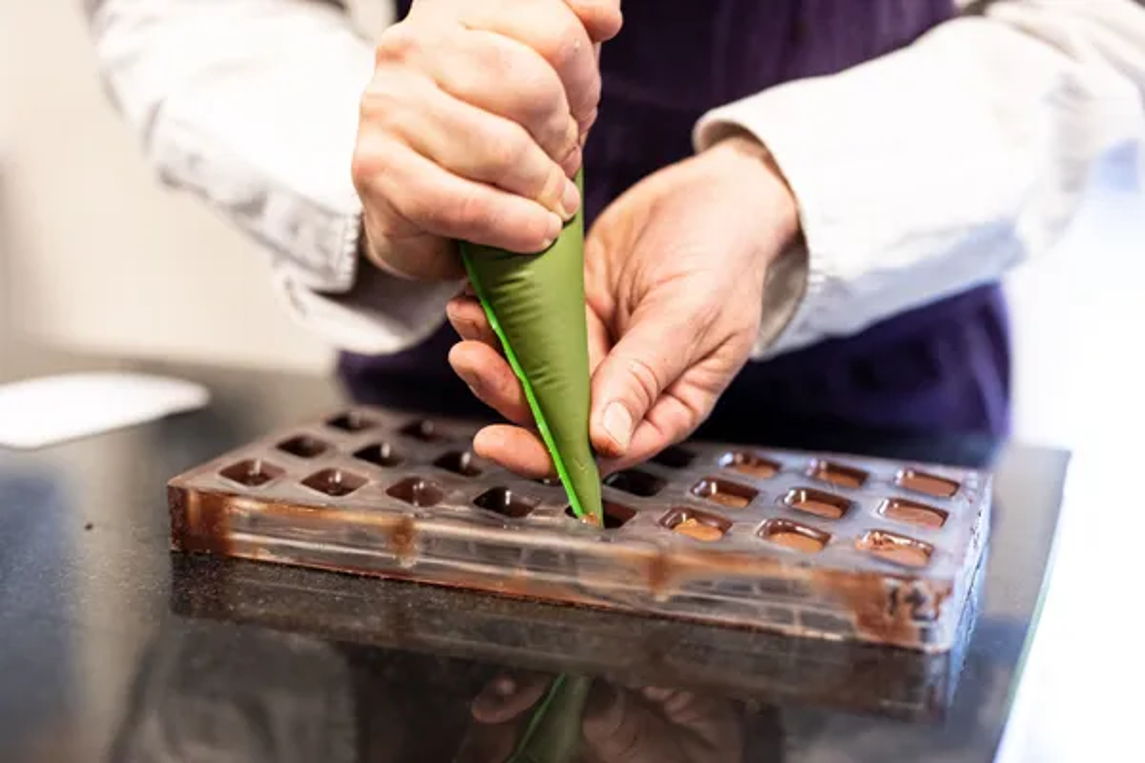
<question>The chocolate mold is how far from the camera, in centimeters? Roughly is fine.</question>
<answer>64cm.</answer>
<question>What does the chocolate mold measure lengthwise, in centimeters? Roughly is fine.</question>
<answer>27cm.</answer>
